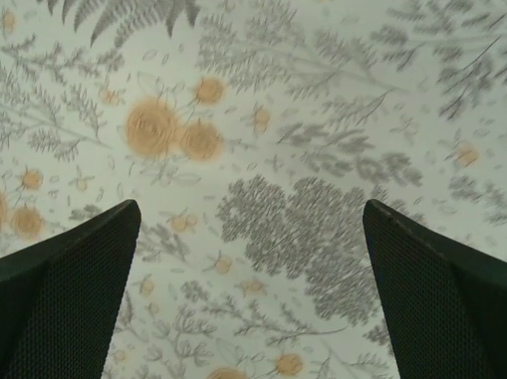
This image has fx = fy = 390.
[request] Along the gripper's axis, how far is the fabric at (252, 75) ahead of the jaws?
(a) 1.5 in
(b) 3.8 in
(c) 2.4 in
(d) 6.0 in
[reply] d
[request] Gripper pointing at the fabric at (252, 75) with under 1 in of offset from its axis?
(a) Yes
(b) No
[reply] b
